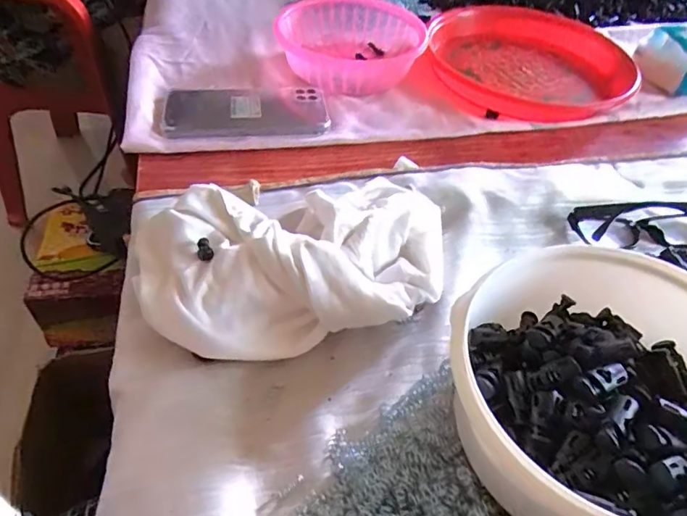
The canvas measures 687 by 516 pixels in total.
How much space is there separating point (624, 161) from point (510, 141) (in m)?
0.11

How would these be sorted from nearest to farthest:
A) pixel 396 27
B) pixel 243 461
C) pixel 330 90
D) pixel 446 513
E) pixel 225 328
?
pixel 446 513 → pixel 243 461 → pixel 225 328 → pixel 330 90 → pixel 396 27

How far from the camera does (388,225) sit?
0.33m

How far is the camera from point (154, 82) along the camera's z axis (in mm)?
553

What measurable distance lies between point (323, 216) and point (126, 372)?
18.4 centimetres

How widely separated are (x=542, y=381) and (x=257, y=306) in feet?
0.56

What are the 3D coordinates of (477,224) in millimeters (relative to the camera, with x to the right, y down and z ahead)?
(109, -27, 400)

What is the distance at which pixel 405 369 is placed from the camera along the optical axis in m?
0.32

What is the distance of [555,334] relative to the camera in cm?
27.8

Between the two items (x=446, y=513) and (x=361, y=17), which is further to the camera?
(x=361, y=17)

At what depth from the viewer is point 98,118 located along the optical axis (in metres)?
1.06

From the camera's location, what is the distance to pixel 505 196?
41.7cm

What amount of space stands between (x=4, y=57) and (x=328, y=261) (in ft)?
3.68

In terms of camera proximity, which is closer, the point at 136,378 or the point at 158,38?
the point at 136,378

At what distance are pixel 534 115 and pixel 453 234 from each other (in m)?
0.24

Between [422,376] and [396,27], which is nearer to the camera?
[422,376]

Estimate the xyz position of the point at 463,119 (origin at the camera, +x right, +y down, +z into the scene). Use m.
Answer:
(0.129, -0.149, 0.532)

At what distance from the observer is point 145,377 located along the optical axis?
0.31 metres

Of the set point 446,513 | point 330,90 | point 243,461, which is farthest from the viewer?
point 330,90

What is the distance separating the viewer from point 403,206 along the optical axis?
1.098ft

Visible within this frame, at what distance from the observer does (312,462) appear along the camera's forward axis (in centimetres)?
28.0

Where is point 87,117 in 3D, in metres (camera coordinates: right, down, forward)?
(-0.574, -0.316, 1.107)

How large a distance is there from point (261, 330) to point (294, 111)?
11.85 inches
